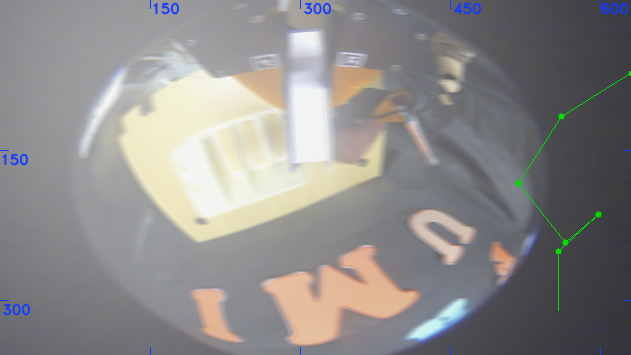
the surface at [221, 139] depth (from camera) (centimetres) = 45.0
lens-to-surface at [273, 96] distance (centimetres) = 10.8
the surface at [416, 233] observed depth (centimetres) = 40.9
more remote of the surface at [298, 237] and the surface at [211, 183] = surface at [298, 237]
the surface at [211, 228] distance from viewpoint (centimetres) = 59.9
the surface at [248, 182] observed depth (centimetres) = 48.8
